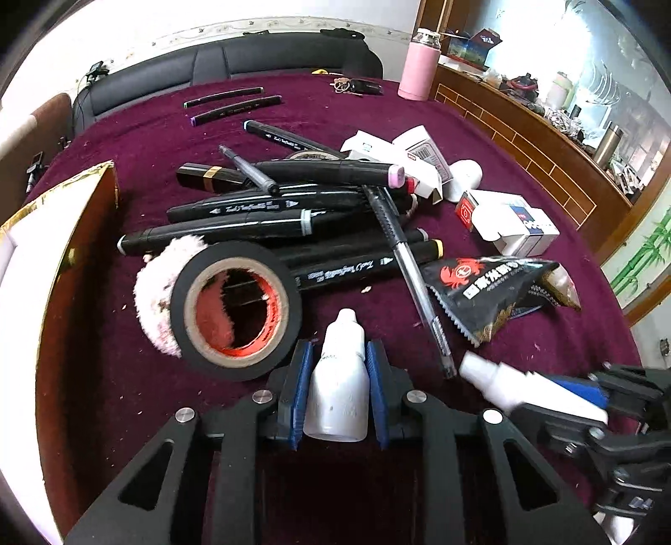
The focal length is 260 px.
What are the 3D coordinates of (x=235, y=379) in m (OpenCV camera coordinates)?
(-0.045, 0.043, 0.104)

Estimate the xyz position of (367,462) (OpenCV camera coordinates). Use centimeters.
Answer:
(1.6, 9.2, 10.9)

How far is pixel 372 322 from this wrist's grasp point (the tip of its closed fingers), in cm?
3.5

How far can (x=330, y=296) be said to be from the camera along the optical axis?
159mm

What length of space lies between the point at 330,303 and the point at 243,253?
0.067 meters

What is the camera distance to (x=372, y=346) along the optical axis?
110mm

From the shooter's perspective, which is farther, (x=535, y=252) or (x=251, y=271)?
(x=535, y=252)

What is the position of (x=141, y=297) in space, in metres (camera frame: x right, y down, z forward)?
(-0.100, 0.007, 0.104)

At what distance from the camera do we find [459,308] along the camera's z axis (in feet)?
0.423

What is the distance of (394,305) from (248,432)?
0.400ft

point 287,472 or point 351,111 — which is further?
point 351,111

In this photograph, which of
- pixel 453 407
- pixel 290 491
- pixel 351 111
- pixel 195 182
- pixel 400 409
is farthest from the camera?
pixel 351 111

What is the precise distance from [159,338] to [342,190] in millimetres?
133

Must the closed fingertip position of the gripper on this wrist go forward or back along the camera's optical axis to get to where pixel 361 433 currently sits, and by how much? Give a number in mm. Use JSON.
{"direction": "back", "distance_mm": 44}

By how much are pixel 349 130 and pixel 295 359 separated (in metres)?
0.311

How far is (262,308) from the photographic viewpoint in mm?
143

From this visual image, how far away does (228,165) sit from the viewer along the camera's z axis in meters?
0.226

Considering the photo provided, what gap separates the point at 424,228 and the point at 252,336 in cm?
16.1

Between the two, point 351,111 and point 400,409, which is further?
point 351,111

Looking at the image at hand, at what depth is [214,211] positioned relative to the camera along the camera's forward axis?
15.4 centimetres

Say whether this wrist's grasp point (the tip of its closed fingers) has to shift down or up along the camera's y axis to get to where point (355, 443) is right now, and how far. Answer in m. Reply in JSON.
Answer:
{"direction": "down", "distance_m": 0.047}

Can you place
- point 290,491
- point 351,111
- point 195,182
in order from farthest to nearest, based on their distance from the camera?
point 351,111 > point 195,182 > point 290,491

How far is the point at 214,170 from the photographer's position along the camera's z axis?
0.179 meters

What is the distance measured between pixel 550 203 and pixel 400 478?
1.424 ft

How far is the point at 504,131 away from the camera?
709mm

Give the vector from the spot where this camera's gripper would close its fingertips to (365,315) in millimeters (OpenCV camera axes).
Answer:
(18, -16, 26)

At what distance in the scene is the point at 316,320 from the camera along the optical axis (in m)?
0.149
